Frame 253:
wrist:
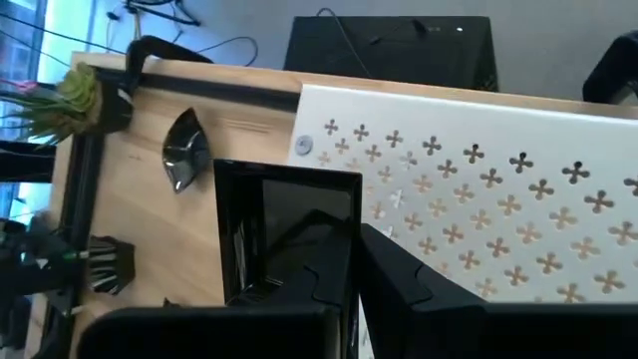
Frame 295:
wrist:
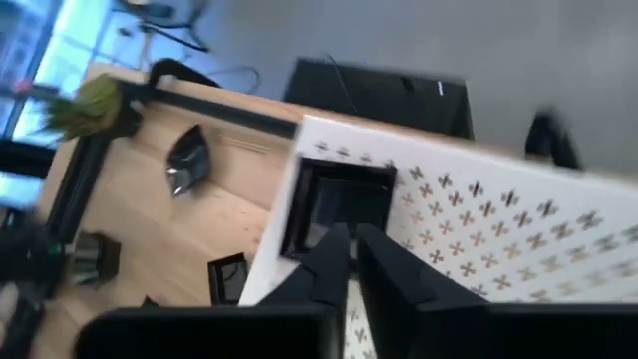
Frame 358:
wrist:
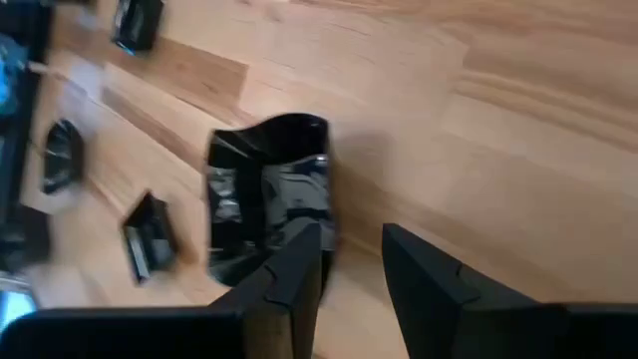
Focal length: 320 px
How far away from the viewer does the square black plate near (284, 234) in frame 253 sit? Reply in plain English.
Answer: 0.120m or so.
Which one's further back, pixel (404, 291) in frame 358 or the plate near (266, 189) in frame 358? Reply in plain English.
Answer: Farther: the plate near (266, 189) in frame 358
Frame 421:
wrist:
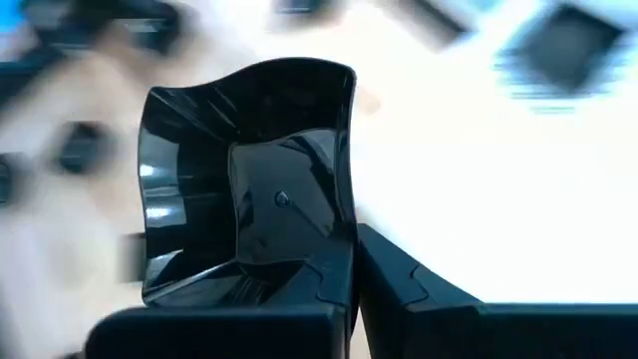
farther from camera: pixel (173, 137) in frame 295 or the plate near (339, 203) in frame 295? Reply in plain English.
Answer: It would be pixel (173, 137) in frame 295.
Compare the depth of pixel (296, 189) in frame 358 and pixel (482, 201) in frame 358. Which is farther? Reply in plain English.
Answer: The farther one is pixel (296, 189) in frame 358.
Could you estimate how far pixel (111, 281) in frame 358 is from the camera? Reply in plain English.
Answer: Looks like 0.329m.
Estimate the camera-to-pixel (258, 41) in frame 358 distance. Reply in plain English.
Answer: It's roughly 0.215m from the lens.
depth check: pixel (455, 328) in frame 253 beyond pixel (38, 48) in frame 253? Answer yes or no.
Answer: No
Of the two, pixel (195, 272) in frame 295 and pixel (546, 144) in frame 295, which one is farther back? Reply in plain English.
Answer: Pixel (195, 272) in frame 295 sits farther back.
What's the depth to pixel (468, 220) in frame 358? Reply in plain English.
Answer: About 0.138m from the camera.
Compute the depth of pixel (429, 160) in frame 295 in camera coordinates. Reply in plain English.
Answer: That's 0.183m.
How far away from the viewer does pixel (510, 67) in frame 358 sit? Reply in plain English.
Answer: Pixel (510, 67) in frame 358 sits about 0.130m away.
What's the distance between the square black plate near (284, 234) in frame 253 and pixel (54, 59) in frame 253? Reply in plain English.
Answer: Best guess: 3.428m.
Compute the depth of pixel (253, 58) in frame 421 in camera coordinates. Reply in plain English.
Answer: It's roughly 0.465m from the lens.
